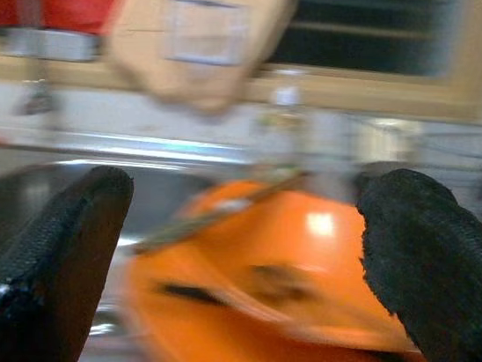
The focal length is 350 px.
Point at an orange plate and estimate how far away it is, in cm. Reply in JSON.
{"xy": [303, 230], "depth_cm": 33.8}
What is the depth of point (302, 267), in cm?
31.9
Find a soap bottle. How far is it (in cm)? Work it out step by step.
Position in the image: (278, 135)
Opposite edges: (252, 133), (303, 133)
Size in pixels = 303 − 252 = 51 px
Real size ≈ 7.7 cm
Depth = focal length × real size ÷ size in pixels = 350 × 7.7 ÷ 51 = 52.8 cm
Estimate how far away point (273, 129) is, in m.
0.53
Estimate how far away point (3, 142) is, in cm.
63.2
